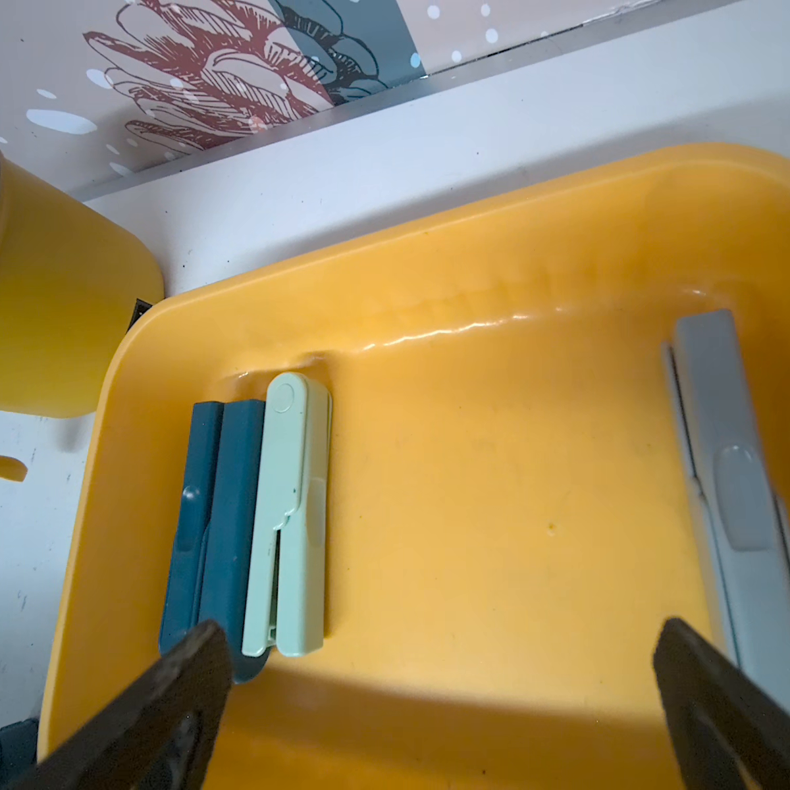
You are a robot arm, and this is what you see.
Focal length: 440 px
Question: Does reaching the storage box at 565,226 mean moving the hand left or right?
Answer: Right

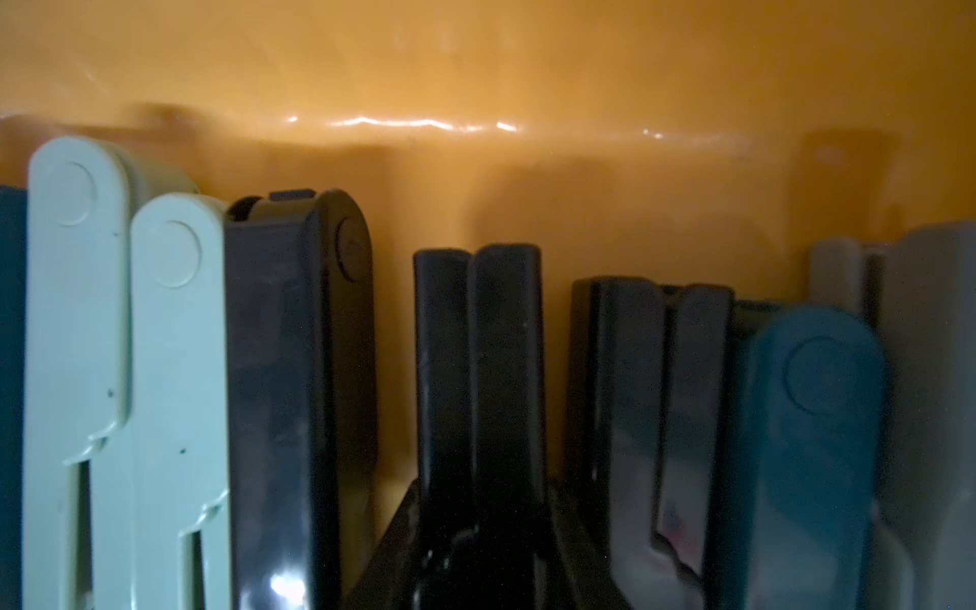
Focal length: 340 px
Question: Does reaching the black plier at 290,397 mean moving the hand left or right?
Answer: Left

